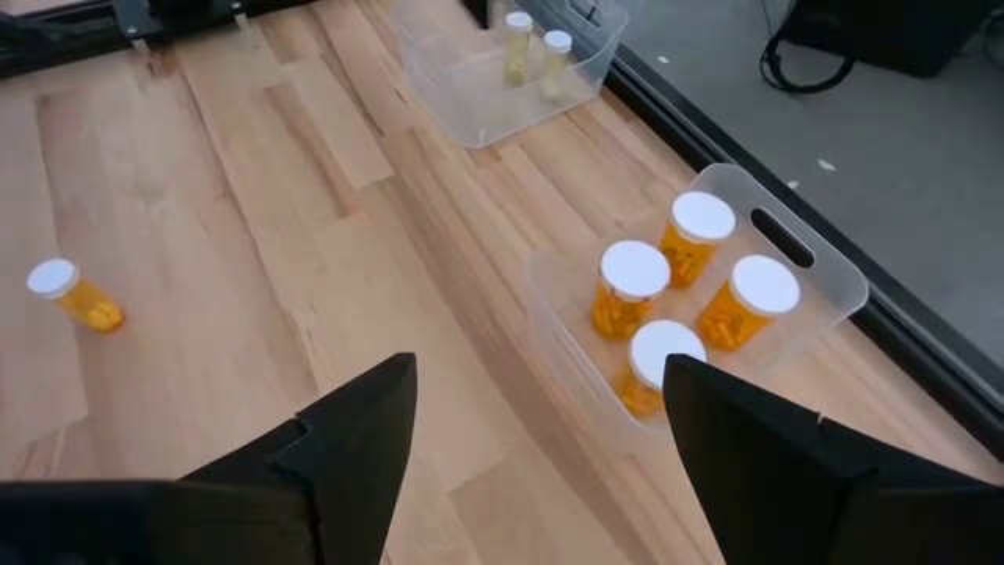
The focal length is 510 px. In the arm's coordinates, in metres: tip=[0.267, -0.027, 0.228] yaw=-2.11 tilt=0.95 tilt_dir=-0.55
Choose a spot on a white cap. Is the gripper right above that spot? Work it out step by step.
White cap: at (632, 264)
Where the gripper would land: (511, 538)
Error right in the picture ≈ 0.079 m
Error up in the picture ≈ 0.154 m
Picture right, in the arm's axes = (cos(yaw), sin(yaw)) = (cos(-2.11), sin(-2.11)) = (-0.513, -0.858)
Picture up, in the arm's axes = (-sin(yaw), cos(yaw)) = (0.858, -0.513)
Move = error right × picture right + error up × picture up = 0.079 × (-0.513, -0.858) + 0.154 × (0.858, -0.513) = (0.092, -0.147) m
Target = tip + move = (0.267, -0.027) + (0.092, -0.147) = (0.359, -0.174) m
Length of the move = √(0.092² + (-0.147)²) = 0.173 m
Lined up (within 0.02 m)? 0.173 ≥ 0.02, so no
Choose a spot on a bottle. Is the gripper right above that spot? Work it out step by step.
Bottle: at (57, 283)
Where the gripper would land: (511, 538)
Error right in the picture ≈ -0.293 m
Error up in the picture ≈ 0.135 m
Picture right, in the arm's axes = (cos(yaw), sin(yaw)) = (cos(-2.11), sin(-2.11)) = (-0.513, -0.858)
Picture up, in the arm's axes = (-sin(yaw), cos(yaw)) = (0.858, -0.513)
Move = error right × picture right + error up × picture up = -0.293 × (-0.513, -0.858) + 0.135 × (0.858, -0.513) = (0.266, 0.182) m
Target = tip + move = (0.267, -0.027) + (0.266, 0.182) = (0.533, 0.155) m
Length of the move = √(0.266² + 0.182²) = 0.322 m
Lined up (within 0.02 m)? 0.322 ≥ 0.02, so no
